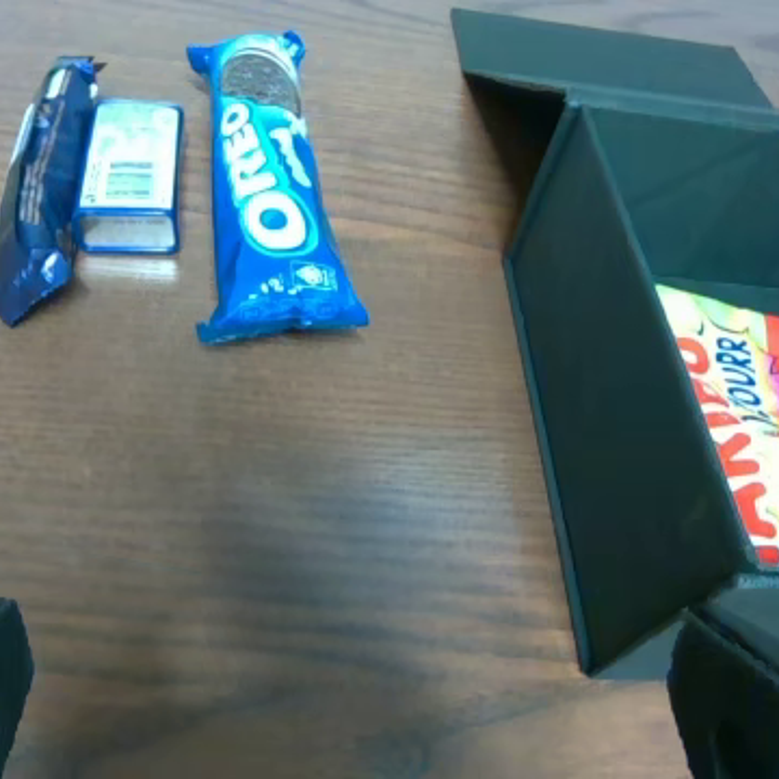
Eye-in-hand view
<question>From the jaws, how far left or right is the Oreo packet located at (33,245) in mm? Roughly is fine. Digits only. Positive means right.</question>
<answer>-109</answer>
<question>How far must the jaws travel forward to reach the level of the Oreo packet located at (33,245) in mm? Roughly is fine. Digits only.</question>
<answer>171</answer>
